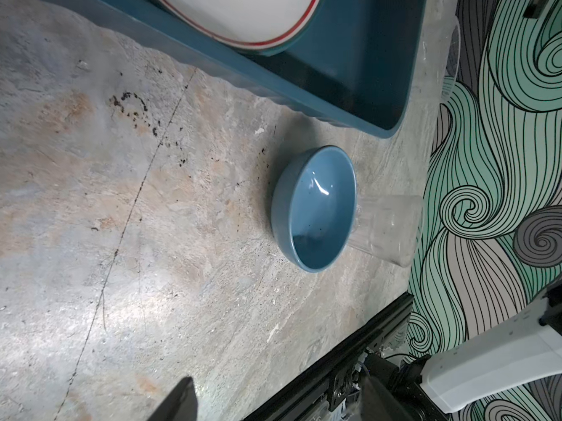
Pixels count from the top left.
gripper lateral delta to the blue glazed round bowl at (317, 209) (centimetres) = 4.9 to the right
forward distance from fingertips along the gripper's pointing direction to the blue glazed round bowl (centimetres) = 24.1
